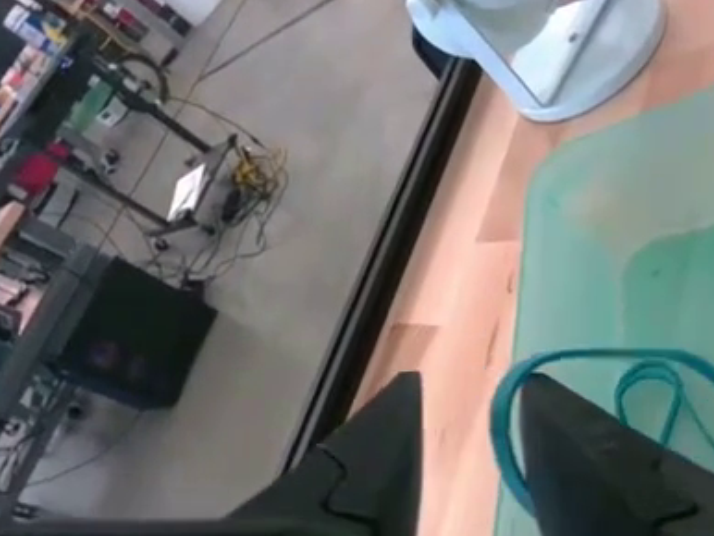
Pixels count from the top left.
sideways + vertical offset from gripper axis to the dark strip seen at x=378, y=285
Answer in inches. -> 1.4 inches left, then 2.7 inches down.
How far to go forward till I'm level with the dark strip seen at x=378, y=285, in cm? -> 26.2 centimeters.
